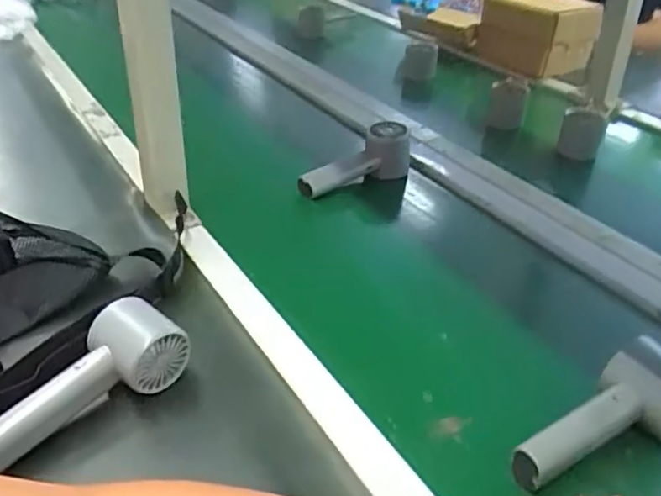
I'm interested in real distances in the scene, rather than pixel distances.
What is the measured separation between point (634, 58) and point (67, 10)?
4.528 feet

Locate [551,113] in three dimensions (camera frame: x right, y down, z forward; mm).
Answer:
(380, -230, 1067)

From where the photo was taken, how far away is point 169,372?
18.85 inches

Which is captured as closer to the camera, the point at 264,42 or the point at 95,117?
the point at 95,117

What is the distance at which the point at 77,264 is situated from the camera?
22.96 inches

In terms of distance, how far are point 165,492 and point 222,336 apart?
228 millimetres

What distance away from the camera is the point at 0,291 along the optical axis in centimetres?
56.5

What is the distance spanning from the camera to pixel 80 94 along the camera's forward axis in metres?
1.02

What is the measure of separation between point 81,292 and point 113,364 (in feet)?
0.43

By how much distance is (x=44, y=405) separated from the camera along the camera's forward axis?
44.8cm

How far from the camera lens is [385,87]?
130.8 cm

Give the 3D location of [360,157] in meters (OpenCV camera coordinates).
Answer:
(0.040, -0.118, 0.815)

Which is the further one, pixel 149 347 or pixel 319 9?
pixel 319 9

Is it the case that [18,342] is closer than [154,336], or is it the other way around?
[154,336]

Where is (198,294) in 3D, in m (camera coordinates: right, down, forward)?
(-0.124, 0.044, 0.585)

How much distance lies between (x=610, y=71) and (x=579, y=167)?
11.01 inches

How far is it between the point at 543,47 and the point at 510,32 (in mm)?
71

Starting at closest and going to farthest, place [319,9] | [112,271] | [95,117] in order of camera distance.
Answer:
[112,271] < [95,117] < [319,9]

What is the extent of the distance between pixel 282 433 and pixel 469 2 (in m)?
1.27

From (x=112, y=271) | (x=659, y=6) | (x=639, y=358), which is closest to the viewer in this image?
(x=639, y=358)

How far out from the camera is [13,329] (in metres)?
0.54

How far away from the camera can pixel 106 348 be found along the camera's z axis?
461mm

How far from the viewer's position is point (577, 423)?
423mm
